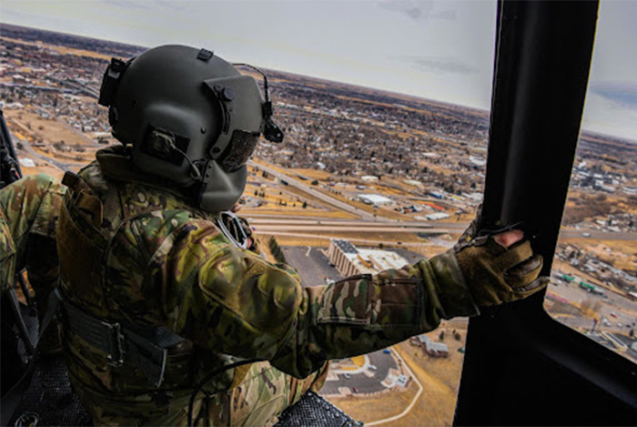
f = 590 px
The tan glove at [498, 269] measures 4.7 in across.
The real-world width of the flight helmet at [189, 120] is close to 10.0 in.
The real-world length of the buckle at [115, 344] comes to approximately 3.2 in.
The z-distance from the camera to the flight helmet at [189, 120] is 41.4 in.
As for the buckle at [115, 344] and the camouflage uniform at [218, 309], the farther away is the buckle.
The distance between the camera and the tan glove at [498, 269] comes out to 35.2 in.
